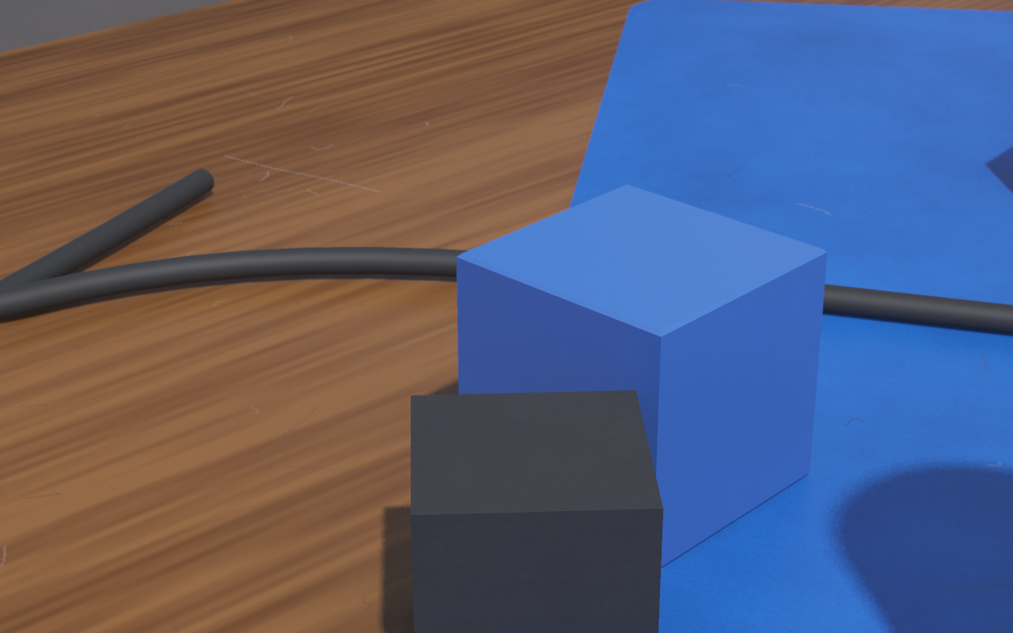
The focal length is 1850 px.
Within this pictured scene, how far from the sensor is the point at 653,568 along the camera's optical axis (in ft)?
0.933

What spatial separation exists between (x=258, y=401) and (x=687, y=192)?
0.153m

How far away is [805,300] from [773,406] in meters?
0.021

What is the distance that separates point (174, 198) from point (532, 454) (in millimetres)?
214

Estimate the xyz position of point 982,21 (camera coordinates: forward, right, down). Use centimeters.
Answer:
(63.8, 16.4, -10.2)

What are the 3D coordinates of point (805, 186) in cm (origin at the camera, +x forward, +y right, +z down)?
(50.1, 8.1, -3.5)

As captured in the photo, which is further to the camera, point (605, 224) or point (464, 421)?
point (605, 224)

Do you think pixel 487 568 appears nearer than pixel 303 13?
Yes

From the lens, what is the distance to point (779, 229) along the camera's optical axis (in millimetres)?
474

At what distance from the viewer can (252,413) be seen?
0.389m

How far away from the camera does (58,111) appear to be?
1.838ft

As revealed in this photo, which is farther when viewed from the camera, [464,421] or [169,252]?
[169,252]

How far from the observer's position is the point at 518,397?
12.27 inches

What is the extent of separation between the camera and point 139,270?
438 millimetres

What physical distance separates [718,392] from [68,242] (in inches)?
7.58

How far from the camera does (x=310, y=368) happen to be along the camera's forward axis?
0.407m

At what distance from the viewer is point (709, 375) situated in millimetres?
325

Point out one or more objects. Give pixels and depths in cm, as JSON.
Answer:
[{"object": "block", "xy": [660, 336], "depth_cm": 31.1}]
